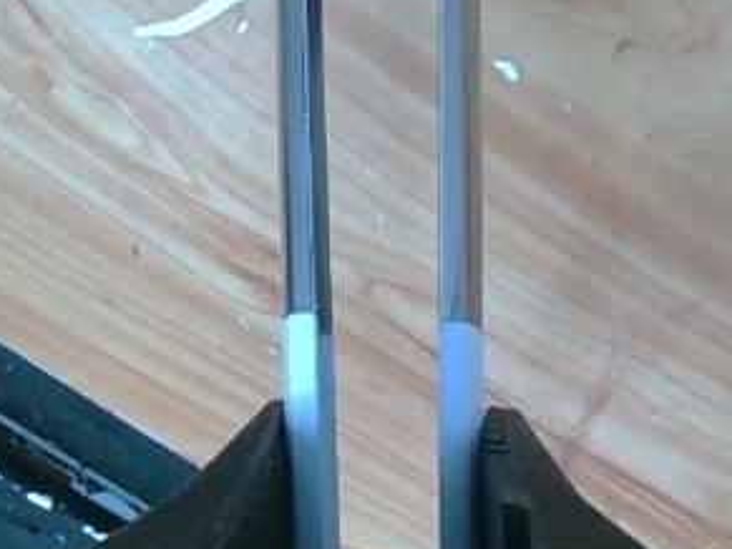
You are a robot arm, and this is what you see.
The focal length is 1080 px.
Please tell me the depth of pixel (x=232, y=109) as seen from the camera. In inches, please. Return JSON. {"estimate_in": 10}
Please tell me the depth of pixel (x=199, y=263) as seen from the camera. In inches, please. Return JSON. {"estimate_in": 11}
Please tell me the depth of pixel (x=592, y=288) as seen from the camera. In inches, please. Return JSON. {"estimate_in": 10}
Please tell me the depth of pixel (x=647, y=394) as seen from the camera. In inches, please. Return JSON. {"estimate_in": 10}
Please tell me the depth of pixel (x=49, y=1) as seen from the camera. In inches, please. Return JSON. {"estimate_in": 10}
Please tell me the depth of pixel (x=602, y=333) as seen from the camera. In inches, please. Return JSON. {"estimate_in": 10}
